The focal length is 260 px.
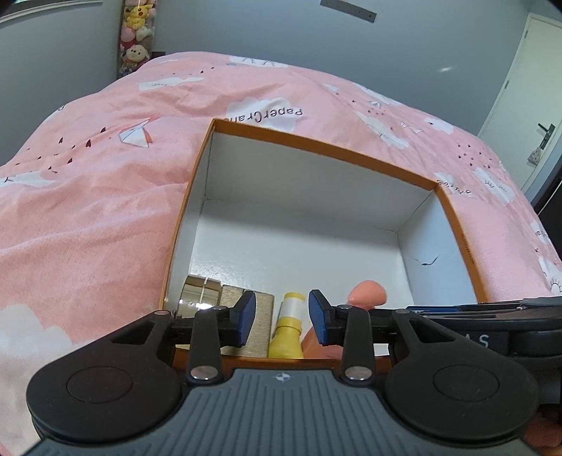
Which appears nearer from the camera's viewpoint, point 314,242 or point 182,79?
point 314,242

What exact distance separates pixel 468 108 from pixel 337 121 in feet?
7.337

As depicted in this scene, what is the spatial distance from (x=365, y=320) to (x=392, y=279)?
0.270 m

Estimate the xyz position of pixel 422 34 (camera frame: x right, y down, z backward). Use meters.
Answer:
(1.086, -1.547, -1.361)

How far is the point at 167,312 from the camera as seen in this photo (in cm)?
9.4

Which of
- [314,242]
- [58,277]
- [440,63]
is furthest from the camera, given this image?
[440,63]

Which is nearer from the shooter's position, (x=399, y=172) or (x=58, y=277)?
(x=58, y=277)

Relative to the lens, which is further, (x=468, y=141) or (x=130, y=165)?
(x=468, y=141)

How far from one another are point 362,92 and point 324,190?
882 millimetres

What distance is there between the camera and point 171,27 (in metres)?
1.343

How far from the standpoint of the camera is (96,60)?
1.108m

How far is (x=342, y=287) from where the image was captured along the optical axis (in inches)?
11.81

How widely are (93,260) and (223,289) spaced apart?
0.338 feet

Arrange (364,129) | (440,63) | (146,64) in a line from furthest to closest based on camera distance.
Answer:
(440,63) → (146,64) → (364,129)

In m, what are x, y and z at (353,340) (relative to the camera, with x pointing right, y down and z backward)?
(0.023, 0.034, -0.077)

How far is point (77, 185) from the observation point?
0.207 m

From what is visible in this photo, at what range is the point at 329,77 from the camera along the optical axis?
3.286 ft

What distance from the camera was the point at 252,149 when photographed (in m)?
0.263

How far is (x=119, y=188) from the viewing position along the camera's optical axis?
0.233 m

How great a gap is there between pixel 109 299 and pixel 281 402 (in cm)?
15.1

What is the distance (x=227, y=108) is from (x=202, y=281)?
449 mm

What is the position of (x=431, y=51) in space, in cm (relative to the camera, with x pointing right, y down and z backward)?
(119.9, -146.2, -145.1)

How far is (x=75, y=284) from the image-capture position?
0.134m
